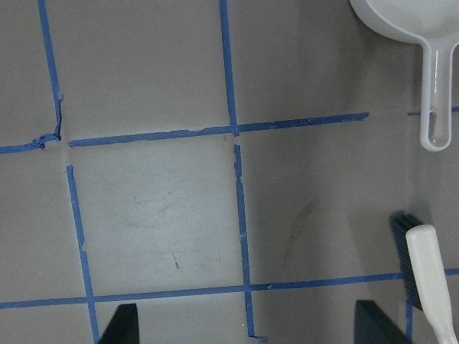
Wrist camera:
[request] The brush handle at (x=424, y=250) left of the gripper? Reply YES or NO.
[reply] NO.
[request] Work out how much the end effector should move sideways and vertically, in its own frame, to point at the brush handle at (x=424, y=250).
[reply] 25.4 centimeters right / 6.1 centimeters down.
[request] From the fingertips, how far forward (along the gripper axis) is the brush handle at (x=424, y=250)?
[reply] 29.4 centimeters.
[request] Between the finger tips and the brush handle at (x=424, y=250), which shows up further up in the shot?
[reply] The brush handle at (x=424, y=250).
